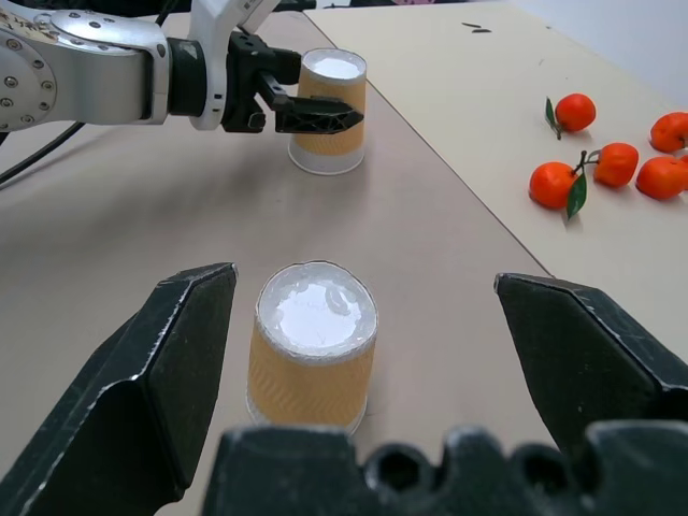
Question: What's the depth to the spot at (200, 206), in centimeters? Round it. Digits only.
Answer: 33

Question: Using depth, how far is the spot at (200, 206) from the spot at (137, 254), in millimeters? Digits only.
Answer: 63

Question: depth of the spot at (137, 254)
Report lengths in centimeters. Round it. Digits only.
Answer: 29

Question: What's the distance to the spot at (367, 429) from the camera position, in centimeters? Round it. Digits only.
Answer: 23

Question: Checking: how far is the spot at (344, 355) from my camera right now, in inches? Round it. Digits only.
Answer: 7

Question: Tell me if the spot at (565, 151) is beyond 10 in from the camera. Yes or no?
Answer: Yes.

